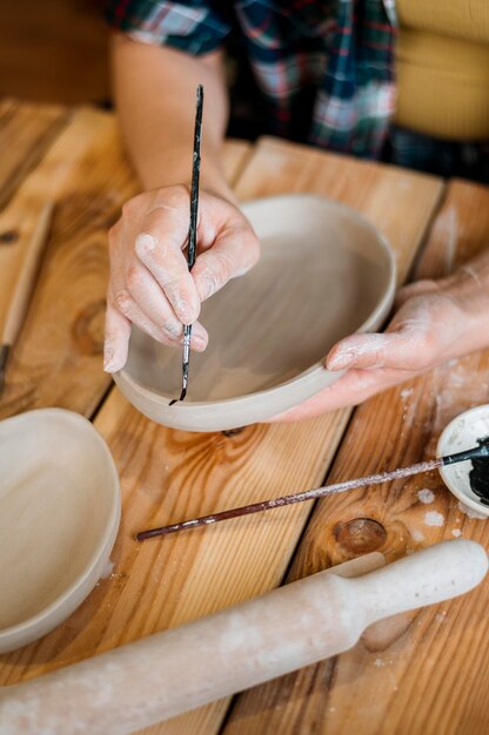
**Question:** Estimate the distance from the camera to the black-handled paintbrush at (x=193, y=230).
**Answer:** About 60.5 centimetres

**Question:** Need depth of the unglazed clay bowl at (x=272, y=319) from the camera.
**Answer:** About 66.2 centimetres

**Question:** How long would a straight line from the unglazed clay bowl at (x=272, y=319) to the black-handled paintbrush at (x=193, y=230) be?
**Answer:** About 8.5 centimetres

